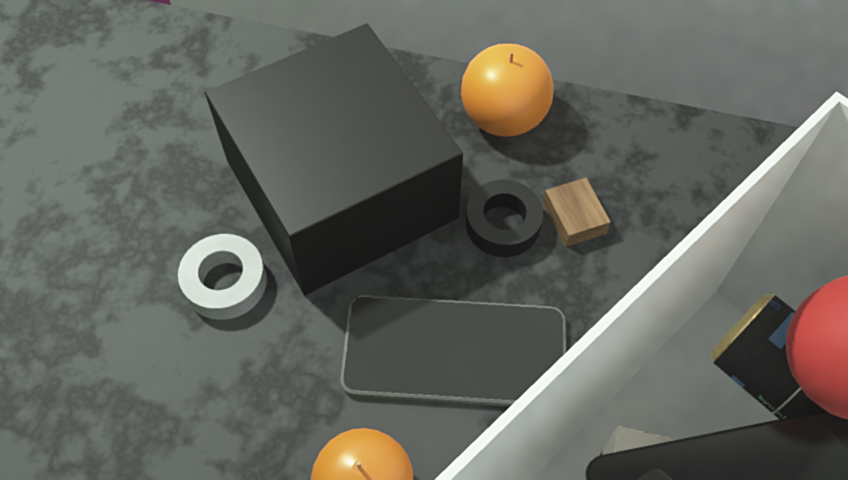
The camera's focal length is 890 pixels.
From the image, the width of the roll of tape at 509,199 is estimated at 56 millimeters.
The box at 338,155 is at a depth of 597 millimeters.
To grasp the block at 576,212, the gripper must open about 38 millimeters.
